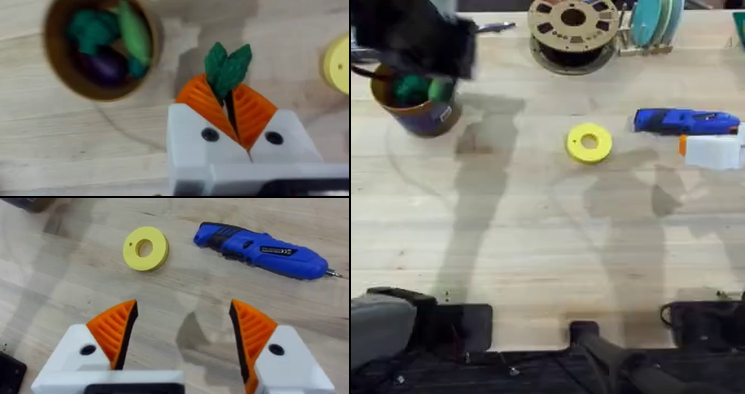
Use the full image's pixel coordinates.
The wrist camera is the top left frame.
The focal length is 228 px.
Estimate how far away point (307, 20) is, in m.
0.34
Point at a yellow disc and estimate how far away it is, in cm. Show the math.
Position in the image: (344, 64)
Edges: (341, 36), (341, 92)
Size in the image = 92 - 36 = 56 px
Physical size ~ 8.2 cm
Depth = focal length * physical size / size in the image = 228 * 8.2 / 56 = 33.4 cm
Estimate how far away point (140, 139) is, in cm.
38.1
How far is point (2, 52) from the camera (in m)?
0.39
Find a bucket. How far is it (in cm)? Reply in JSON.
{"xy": [100, 38], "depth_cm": 29.8}
